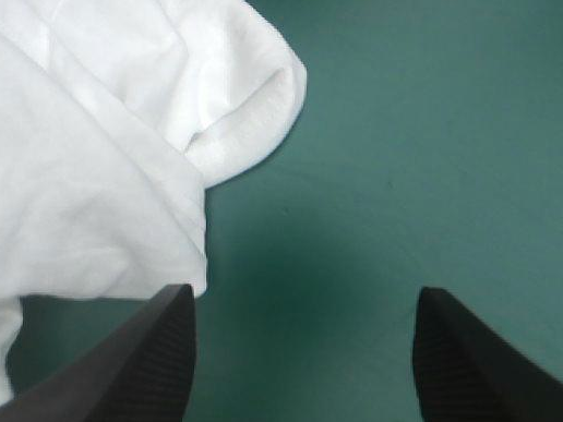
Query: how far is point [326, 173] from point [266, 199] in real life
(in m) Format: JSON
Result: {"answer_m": 0.029}
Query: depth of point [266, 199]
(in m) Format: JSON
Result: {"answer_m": 0.236}
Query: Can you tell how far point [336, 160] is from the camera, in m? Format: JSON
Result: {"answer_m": 0.237}
